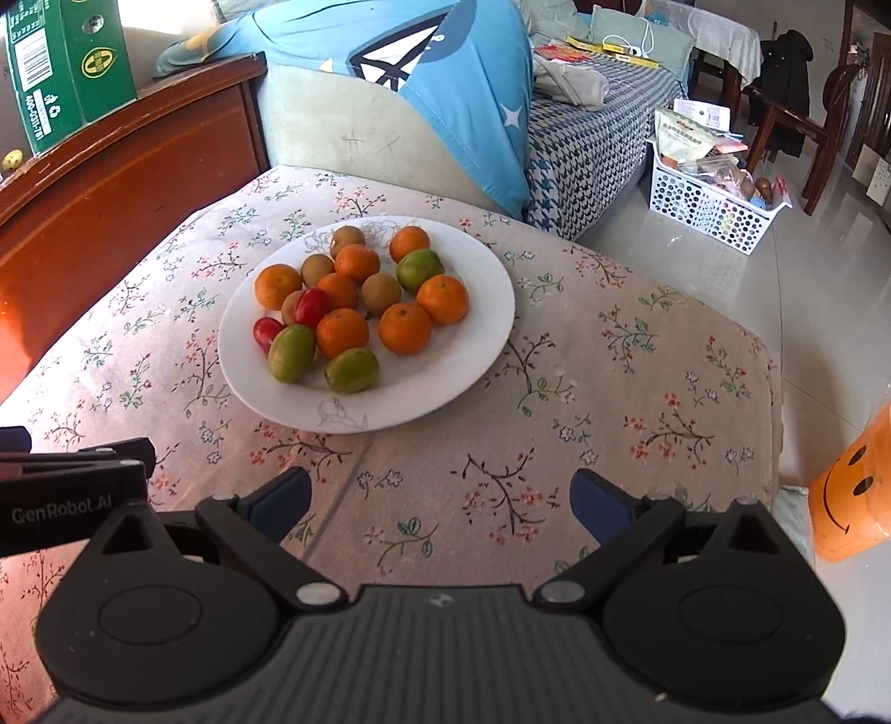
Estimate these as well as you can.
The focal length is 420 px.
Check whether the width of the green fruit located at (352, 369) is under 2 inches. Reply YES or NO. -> YES
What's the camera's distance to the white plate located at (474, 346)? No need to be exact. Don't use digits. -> ten inches
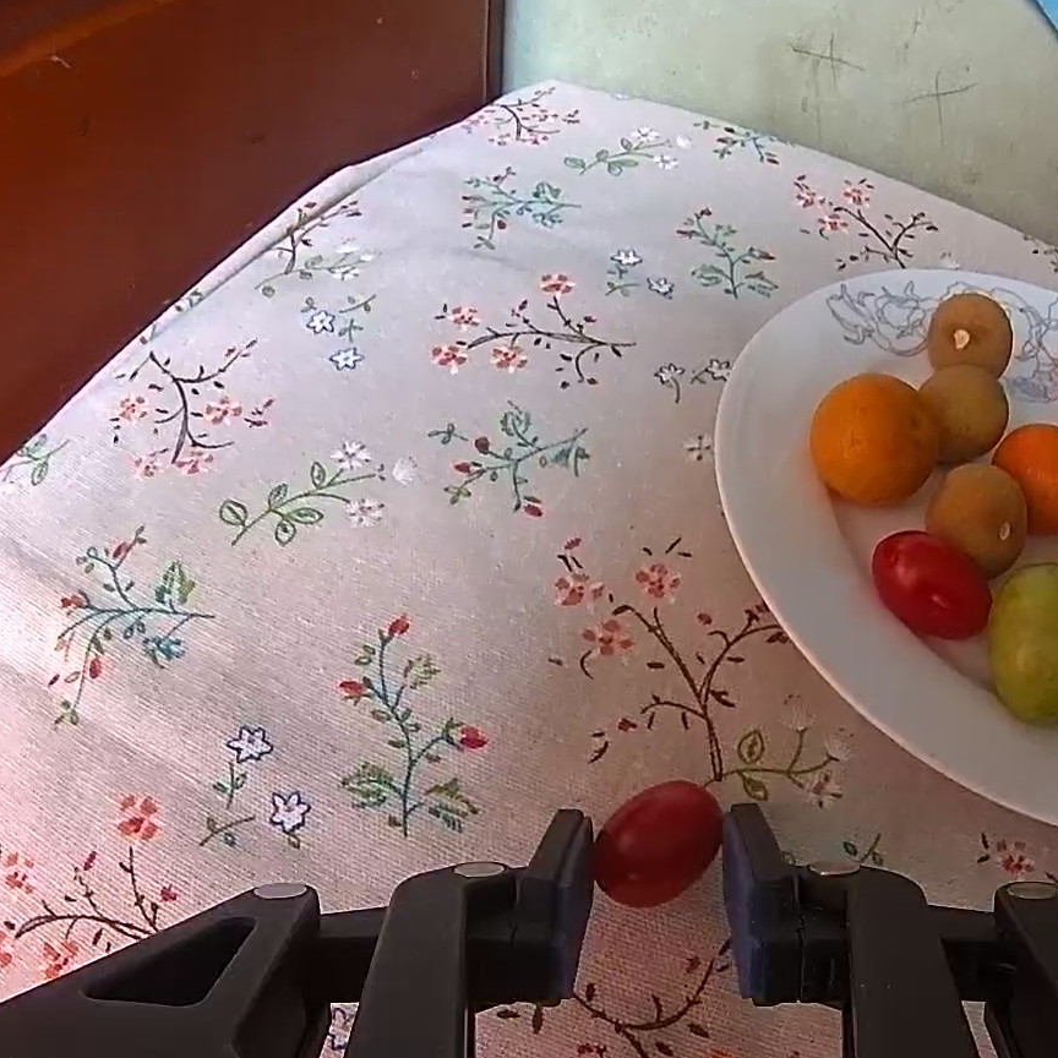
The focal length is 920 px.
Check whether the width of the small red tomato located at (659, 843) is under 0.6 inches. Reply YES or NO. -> NO
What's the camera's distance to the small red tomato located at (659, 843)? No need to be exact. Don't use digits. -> six inches
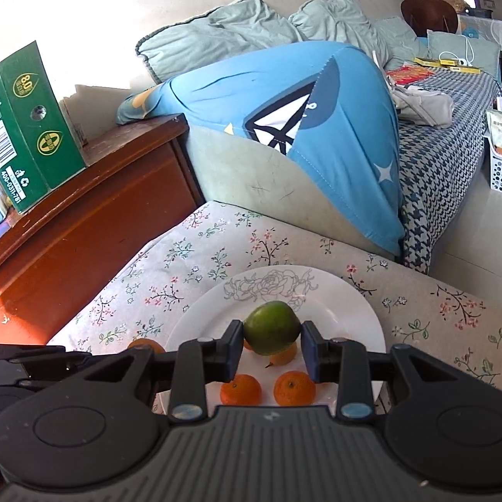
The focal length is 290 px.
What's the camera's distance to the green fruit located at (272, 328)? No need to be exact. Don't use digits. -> five inches
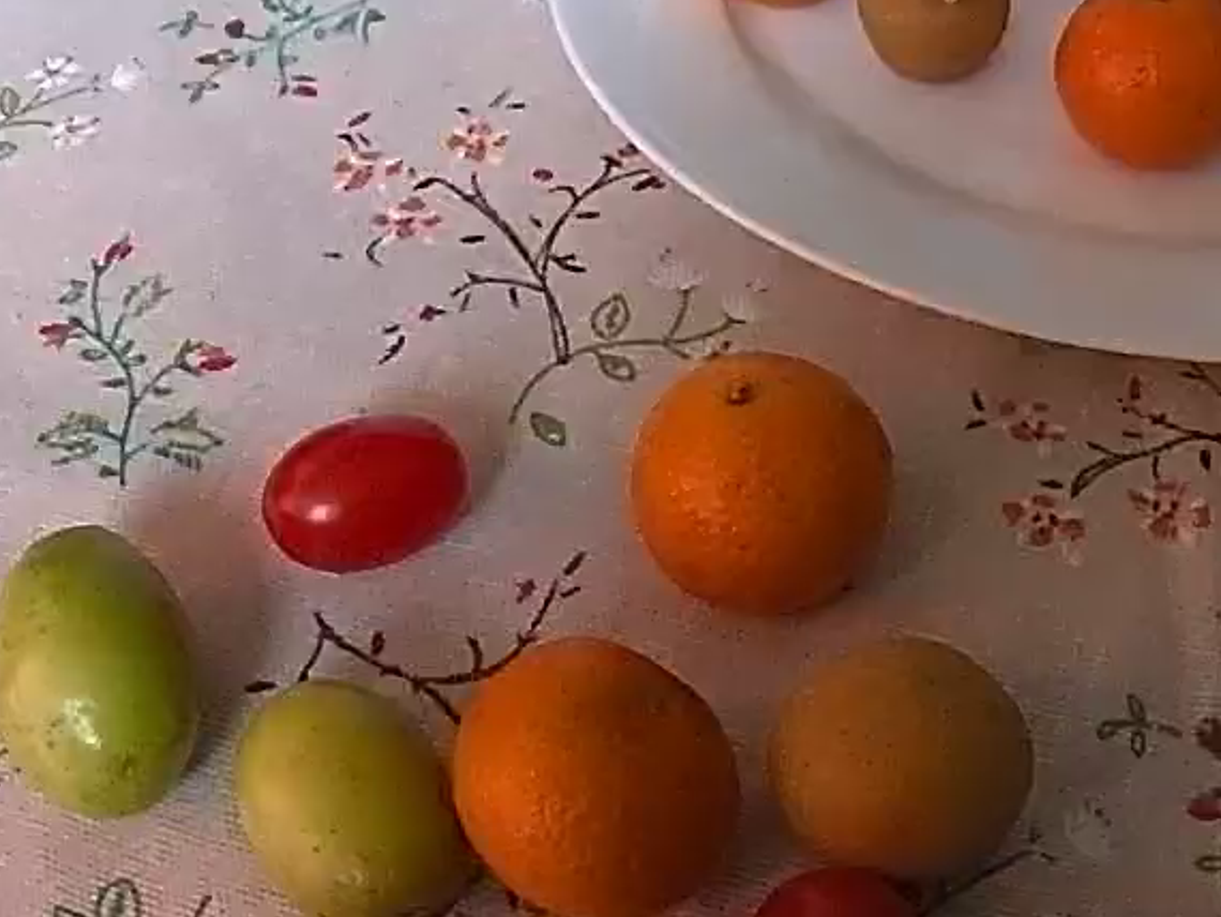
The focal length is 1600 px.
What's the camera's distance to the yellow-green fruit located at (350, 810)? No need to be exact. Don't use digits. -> six inches
